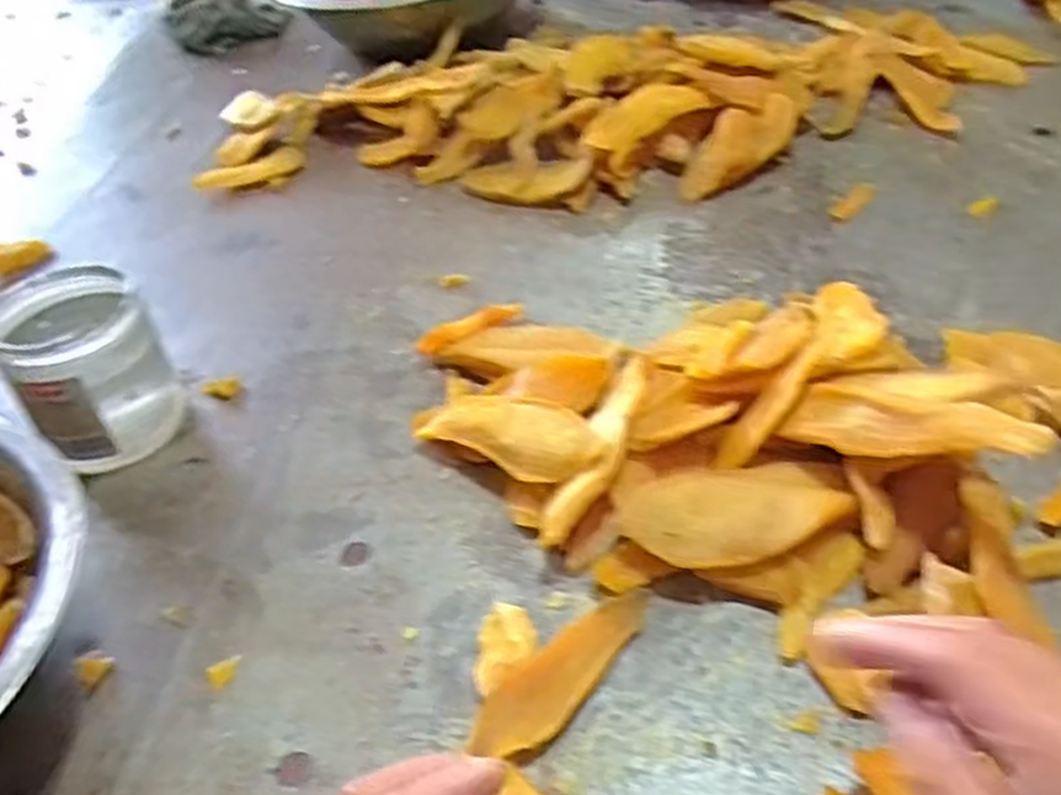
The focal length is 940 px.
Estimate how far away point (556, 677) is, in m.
0.41
